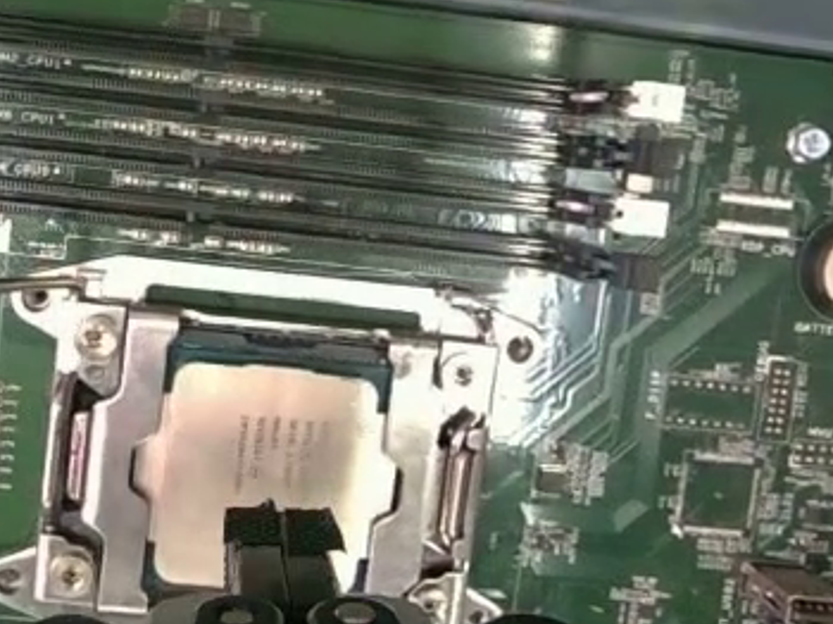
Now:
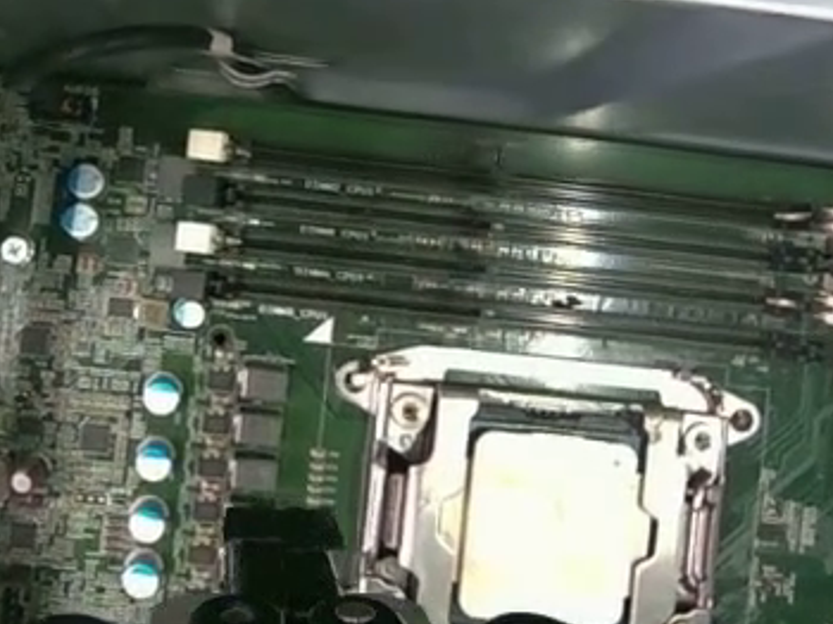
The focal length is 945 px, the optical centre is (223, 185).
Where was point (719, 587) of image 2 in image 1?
[480, 545]
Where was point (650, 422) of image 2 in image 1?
[397, 352]
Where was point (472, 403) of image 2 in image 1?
[172, 327]
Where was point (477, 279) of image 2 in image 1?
[190, 174]
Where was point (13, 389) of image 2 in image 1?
out of view
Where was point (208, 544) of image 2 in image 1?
out of view
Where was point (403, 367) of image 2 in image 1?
[96, 283]
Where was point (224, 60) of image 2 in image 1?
out of view
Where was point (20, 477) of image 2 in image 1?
out of view
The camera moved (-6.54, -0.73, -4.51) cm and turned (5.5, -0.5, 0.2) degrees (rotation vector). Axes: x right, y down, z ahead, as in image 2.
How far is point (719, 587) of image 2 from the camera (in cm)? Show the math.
Match in image 1: (480, 545)
Lens distortion: small
Corrected for the turn = (480, 545) rotated by (-5.5, 0.5, -0.2) degrees = (502, 653)
Shift in x = 502 - 719 = -217 px
Pixels from centre = 502 - 223 = 279 px
Depth = (focal length * move right - pixels from centre * move ahead) / shift = (945 * (-6.54) - 279 * (-4.51)) / (-217) = (-6180.3 - (-1258.29)) / (-217) = -4922.01 / (-217) = 22.7 cm
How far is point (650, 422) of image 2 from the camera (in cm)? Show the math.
Match in image 1: (397, 352)
Lens distortion: small
Corrected for the turn = (397, 352) rotated by (-5.5, 0.5, -0.2) degrees = (410, 447)
Shift in x = 410 - 650 = -240 px
Pixels from centre = 410 - 223 = 187 px
Depth = (focal length * move right - pixels from centre * move ahead) / shift = (945 * (-6.54) - 187 * (-4.51)) / (-240) = (-6180.3 - (-843.37)) / (-240) = -5336.93 / (-240) = 22.2 cm
